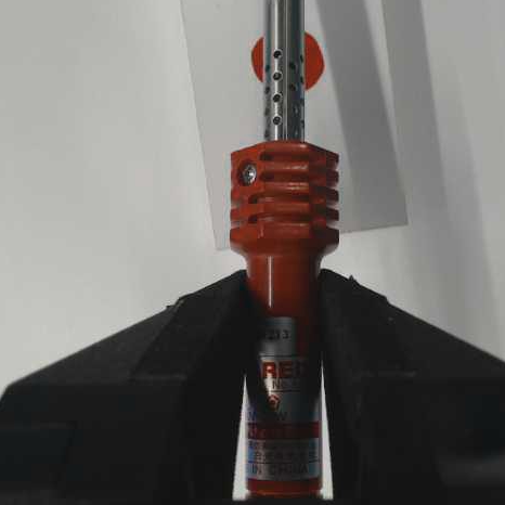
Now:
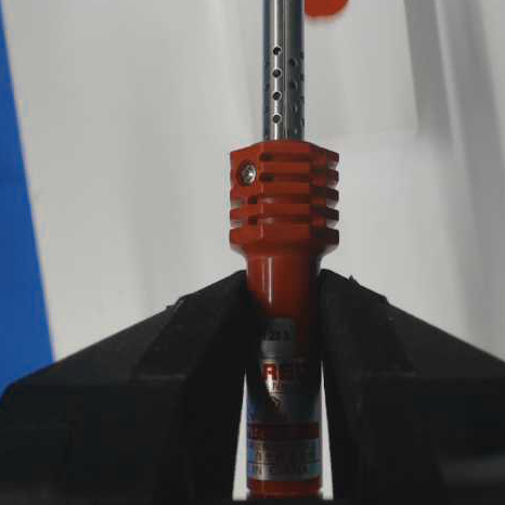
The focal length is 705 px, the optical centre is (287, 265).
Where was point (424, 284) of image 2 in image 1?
hidden
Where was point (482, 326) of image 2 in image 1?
hidden
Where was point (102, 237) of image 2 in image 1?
[50, 341]
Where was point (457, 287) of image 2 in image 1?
hidden
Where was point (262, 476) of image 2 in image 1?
moved
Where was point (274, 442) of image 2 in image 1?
moved
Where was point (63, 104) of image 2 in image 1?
out of view
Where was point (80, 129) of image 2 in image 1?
[18, 219]
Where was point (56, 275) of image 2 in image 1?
[1, 384]
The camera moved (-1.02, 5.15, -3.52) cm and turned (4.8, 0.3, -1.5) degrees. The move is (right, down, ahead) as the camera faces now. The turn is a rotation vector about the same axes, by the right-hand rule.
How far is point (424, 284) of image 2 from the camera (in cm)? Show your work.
Same point in image 1: hidden, so can't triangulate
Depth ~ 25.0 cm
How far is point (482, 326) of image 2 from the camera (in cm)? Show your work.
Same point in image 1: hidden, so can't triangulate
Depth ~ 24.9 cm
